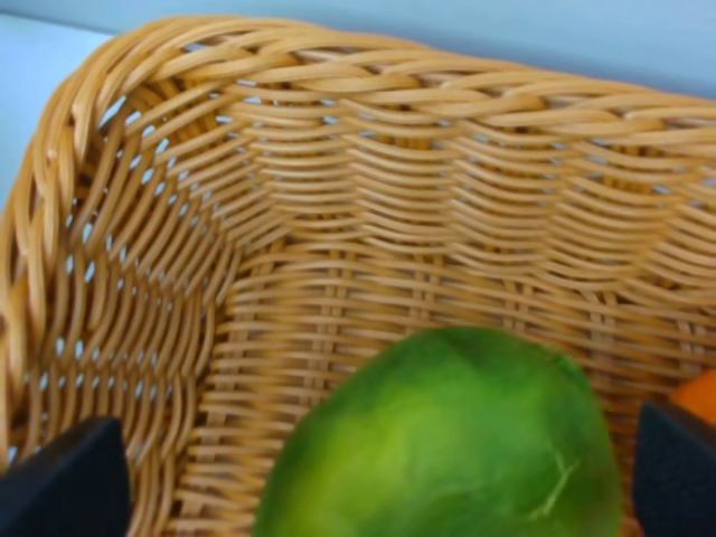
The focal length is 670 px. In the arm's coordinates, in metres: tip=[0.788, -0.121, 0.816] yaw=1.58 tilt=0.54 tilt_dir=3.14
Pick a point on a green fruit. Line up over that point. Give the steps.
Green fruit: at (448, 437)
Spot straight below the gripper: (381, 443)
Gap right in the image ≈ 0.012 m
Gap up in the image ≈ 0.001 m
Image right, in the arm's axes = (cos(yaw), sin(yaw)) = (cos(1.58), sin(1.58)) = (-0.009, 1.000)
Image up, in the arm's axes = (-sin(yaw), cos(yaw)) = (-1.000, -0.009)
Move = gap right · image right + gap up · image up = 0.012 · (-0.009, 1.000) + 0.001 · (-1.000, -0.009) = (-0.001, 0.012) m
Goal = tip + move = (0.788, -0.121) + (-0.001, 0.012) = (0.787, -0.109) m
Distance to move = √((-0.001)² + 0.012²) = 0.012 m
Lined up before moving (within 0.02 m)? 0.012 < 0.02, so yes
